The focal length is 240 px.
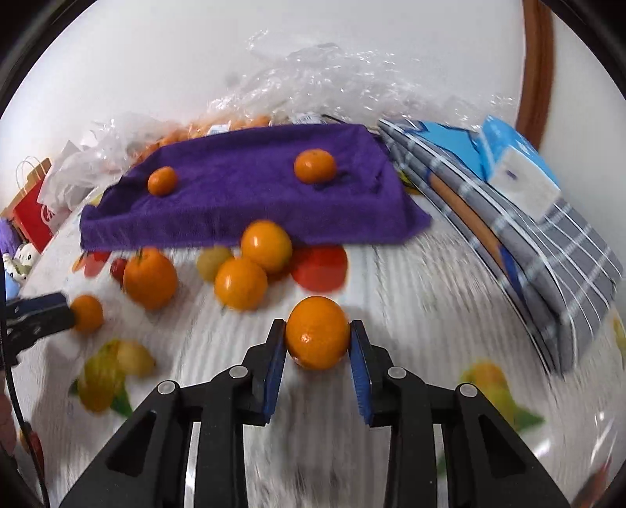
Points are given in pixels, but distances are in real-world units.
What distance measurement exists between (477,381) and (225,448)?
0.133m

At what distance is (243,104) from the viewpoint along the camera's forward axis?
364mm

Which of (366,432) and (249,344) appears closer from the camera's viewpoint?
(366,432)

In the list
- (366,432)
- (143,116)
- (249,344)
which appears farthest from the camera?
(143,116)

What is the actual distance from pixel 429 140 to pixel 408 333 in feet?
0.723

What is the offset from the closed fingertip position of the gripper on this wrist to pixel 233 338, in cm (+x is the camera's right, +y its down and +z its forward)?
(-5.2, 0.7, 0.5)

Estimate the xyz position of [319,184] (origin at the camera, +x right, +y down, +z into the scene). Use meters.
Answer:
(0.002, -0.080, 0.227)

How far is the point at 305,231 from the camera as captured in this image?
171 millimetres

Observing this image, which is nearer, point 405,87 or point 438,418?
point 438,418

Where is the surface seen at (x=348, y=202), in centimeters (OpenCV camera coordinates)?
(2.1, -4.3, 16.0)

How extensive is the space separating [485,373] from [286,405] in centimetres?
11.7

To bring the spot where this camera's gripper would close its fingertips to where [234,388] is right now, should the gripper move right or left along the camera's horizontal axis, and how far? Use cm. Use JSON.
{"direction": "left", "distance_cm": 2.9}

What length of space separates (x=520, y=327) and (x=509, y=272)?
4.2 cm

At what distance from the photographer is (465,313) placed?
13.8 centimetres

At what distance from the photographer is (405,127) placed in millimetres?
239

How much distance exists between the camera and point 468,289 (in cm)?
15.0

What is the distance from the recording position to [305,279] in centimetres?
16.3

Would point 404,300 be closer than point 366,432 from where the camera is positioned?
No

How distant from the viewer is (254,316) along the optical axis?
144 mm

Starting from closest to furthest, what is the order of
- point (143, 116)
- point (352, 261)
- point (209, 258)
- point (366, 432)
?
point (366, 432), point (209, 258), point (352, 261), point (143, 116)

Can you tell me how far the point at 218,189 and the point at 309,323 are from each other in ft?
0.670

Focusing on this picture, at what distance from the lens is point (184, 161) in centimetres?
30.3

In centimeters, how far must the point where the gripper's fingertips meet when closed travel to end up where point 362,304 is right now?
3.5

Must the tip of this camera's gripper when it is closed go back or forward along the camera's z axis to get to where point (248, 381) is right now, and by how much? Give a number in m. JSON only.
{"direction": "back", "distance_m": 0.054}

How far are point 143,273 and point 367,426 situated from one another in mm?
160

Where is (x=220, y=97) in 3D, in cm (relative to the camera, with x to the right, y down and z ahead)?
(-19.9, -34.4, 37.2)

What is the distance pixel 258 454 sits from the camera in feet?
0.287
